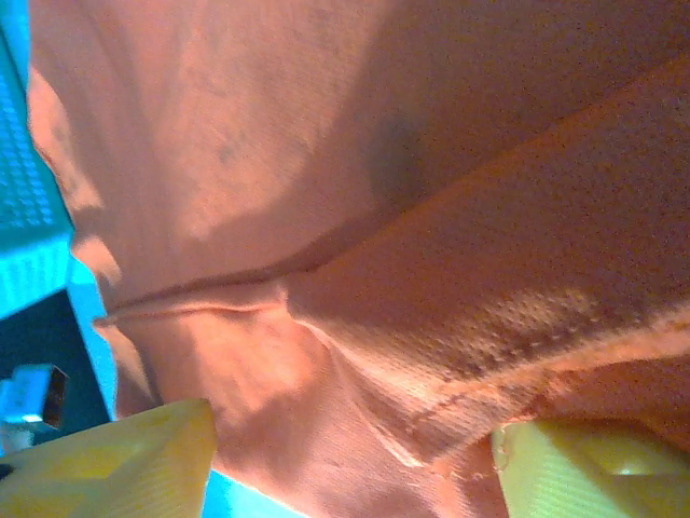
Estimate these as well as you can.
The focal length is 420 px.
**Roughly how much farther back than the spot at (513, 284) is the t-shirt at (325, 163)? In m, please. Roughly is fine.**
0.05 m.

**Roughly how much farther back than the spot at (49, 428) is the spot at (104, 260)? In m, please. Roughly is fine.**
0.05 m.

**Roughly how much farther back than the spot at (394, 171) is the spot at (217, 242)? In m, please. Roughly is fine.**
0.09 m.

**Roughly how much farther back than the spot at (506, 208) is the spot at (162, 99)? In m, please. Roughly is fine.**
0.12 m.

